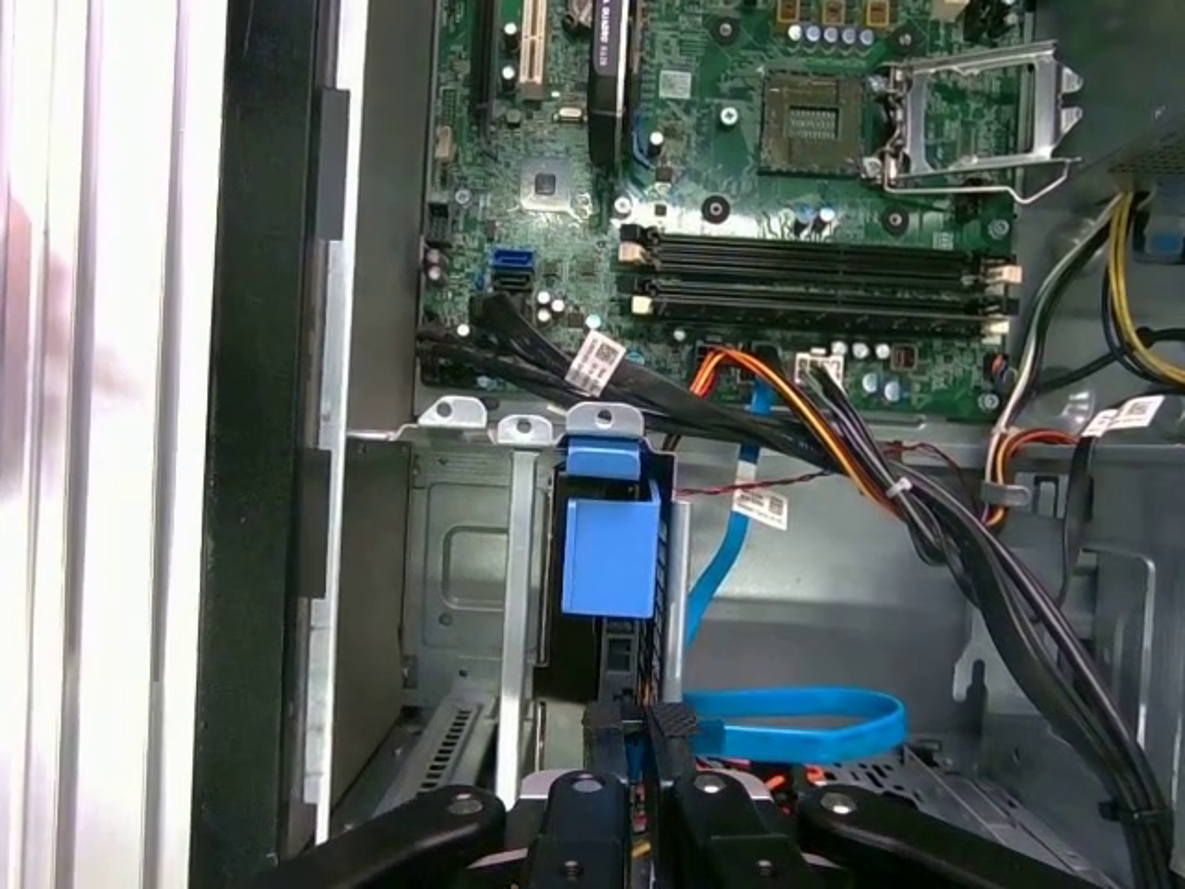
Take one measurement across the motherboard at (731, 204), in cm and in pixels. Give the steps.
Real size ≈ 24.6 cm
Edges: (429, 198), (1014, 211)
Size in the image = sqrt((1014 - 429)^2 + (211 - 198)^2) = 585 px
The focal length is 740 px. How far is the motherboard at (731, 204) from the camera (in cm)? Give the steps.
Distance = focal length * real size / size in the image = 740 * 24.6 / 585 = 31.1 cm
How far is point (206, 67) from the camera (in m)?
0.33
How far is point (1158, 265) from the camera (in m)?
0.32
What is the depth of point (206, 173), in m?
0.33
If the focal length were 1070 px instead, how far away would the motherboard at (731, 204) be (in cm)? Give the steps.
Distance = focal length * real size / size in the image = 1070 * 24.6 / 585 = 45.0 cm
